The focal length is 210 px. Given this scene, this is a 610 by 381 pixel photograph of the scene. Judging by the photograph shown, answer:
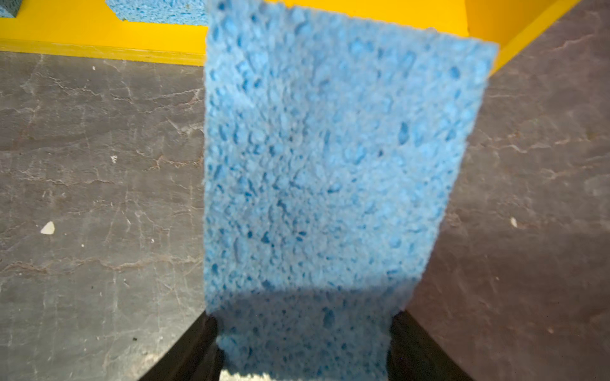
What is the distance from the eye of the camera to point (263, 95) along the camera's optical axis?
55mm

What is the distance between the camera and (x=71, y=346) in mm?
131

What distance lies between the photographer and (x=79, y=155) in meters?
0.159

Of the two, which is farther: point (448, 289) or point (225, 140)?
point (448, 289)

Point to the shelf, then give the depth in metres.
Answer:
[98, 32], 0.169 metres

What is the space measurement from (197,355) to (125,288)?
0.110m

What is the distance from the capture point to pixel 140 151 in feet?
0.526

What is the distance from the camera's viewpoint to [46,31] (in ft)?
0.553

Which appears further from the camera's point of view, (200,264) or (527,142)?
(527,142)

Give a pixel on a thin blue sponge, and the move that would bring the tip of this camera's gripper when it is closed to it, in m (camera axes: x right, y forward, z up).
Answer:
(329, 165), offset (0.009, -0.034, 0.056)

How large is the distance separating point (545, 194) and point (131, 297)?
296 millimetres

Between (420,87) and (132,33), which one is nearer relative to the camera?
(420,87)

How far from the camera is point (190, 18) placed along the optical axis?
0.543 feet

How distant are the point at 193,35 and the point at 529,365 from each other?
0.315m

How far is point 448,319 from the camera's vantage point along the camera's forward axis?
0.138m

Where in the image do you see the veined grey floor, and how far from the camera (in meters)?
[98, 197], 0.152 meters

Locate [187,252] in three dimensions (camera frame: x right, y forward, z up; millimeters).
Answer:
(-76, 145, -42)

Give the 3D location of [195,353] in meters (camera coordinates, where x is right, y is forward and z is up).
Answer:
(-0.032, 0.066, -0.048)

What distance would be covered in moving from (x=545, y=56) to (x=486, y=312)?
0.205 meters

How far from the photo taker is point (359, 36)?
0.052 m
